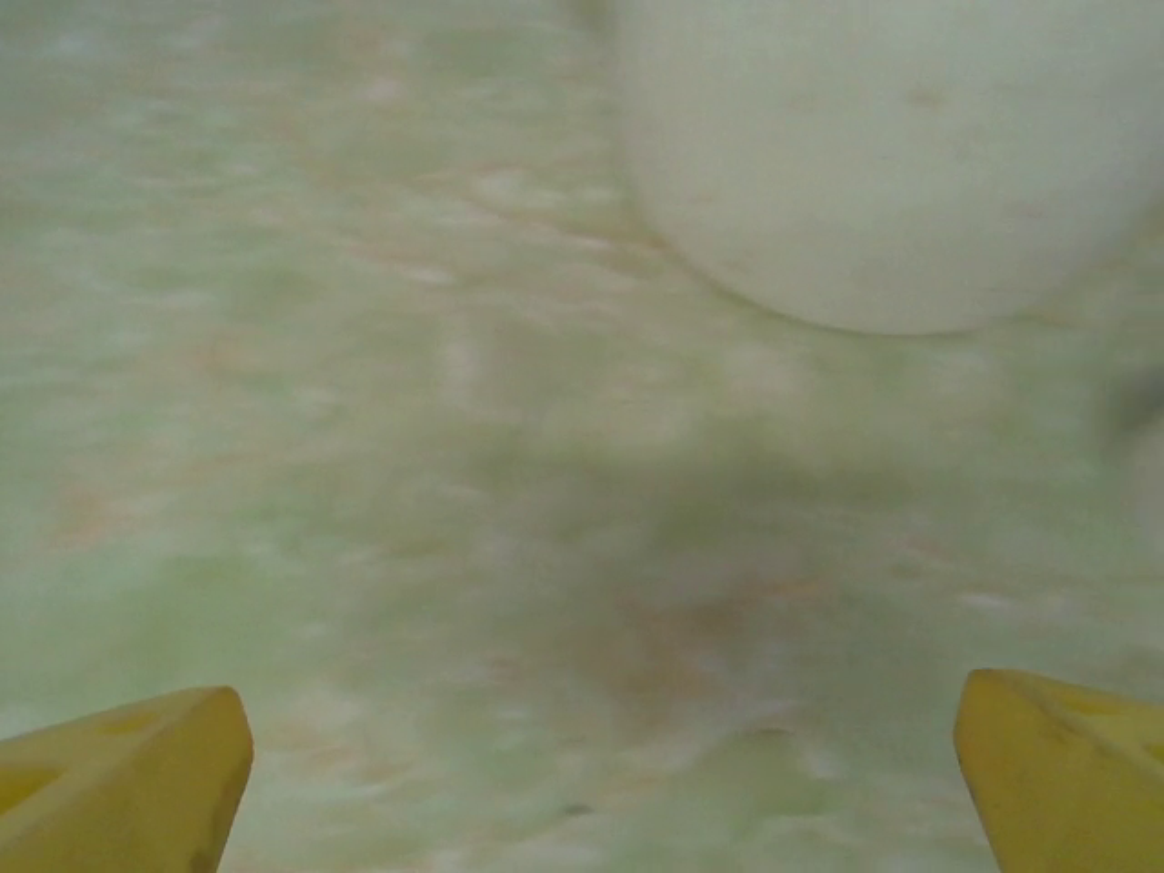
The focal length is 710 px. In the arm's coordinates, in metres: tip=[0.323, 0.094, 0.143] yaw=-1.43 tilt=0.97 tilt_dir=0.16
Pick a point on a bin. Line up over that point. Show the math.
Bin: at (873, 164)
Going straight down, the gripper lands at: (615, 793)
Error right in the picture ≈ 0.083 m
Error up in the picture ≈ 0.159 m
Picture right, in the arm's axes = (cos(yaw), sin(yaw)) = (cos(-1.43), sin(-1.43)) = (0.140, -0.990)
Picture up, in the arm's axes = (-sin(yaw), cos(yaw)) = (0.990, 0.140)
Move = error right · picture right + error up · picture up = 0.083 · (0.140, -0.990) + 0.159 · (0.990, 0.140) = (0.169, -0.060) m
Target = tip + move = (0.323, 0.094) + (0.169, -0.060) = (0.492, 0.034) m
Length of the move = √(0.169² + (-0.060)²) = 0.179 m
Lined up to begin with (within 0.02 m)? 0.179 ≥ 0.02, so no
